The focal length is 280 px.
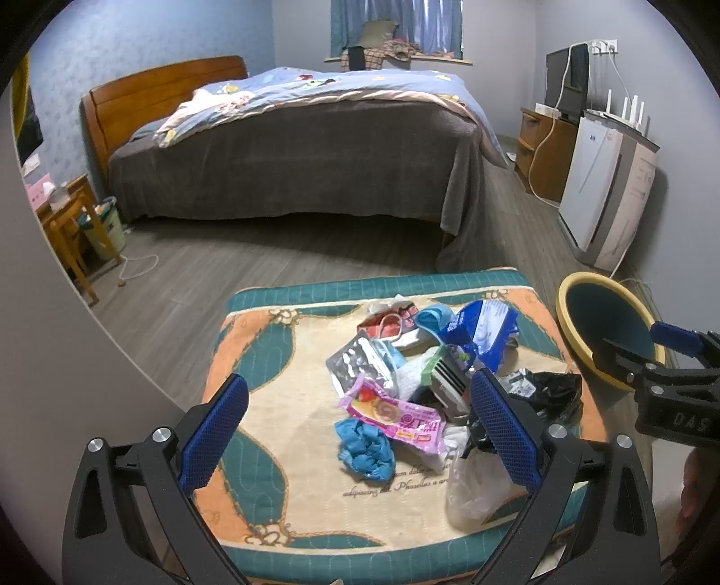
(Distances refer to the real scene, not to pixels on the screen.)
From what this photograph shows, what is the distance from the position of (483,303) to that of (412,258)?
557mm

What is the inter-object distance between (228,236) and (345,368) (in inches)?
36.89

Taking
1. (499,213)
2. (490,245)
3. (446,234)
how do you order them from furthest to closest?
(499,213), (490,245), (446,234)

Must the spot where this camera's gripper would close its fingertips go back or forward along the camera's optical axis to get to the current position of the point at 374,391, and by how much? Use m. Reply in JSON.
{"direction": "forward", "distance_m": 0.148}

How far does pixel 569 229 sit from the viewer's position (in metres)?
0.951

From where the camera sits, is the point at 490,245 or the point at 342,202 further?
the point at 490,245

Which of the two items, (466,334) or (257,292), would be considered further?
(257,292)

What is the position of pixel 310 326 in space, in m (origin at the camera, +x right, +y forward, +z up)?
(-0.070, 0.383, -0.041)

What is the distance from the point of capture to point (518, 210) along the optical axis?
3.751 ft

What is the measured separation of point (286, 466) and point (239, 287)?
66.6 cm

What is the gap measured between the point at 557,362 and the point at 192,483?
1.343 feet

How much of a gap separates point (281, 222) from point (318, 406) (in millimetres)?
906

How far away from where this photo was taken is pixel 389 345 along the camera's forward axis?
31.9 cm

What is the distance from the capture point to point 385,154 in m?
0.674

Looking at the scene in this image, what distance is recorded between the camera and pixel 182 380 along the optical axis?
0.573m

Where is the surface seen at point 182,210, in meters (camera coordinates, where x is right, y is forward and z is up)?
(-0.824, 1.052, 0.404)

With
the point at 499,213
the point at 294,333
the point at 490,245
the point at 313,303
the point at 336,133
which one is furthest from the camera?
the point at 499,213

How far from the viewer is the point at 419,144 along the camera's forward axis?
0.628 metres

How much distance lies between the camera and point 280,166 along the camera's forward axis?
0.791 metres

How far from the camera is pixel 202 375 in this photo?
0.585 m

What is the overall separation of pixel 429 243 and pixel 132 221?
5.642ft

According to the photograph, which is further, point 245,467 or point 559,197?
point 559,197

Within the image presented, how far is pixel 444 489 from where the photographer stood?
0.730ft

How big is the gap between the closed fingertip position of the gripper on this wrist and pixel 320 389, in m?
0.208

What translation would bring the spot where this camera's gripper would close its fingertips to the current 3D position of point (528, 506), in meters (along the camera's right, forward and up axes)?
(0.038, -0.090, -0.013)

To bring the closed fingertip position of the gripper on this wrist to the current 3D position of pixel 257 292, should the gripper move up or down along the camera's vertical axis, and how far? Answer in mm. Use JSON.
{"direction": "up", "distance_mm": 42}

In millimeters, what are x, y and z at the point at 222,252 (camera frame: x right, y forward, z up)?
(-520, 947, 170)
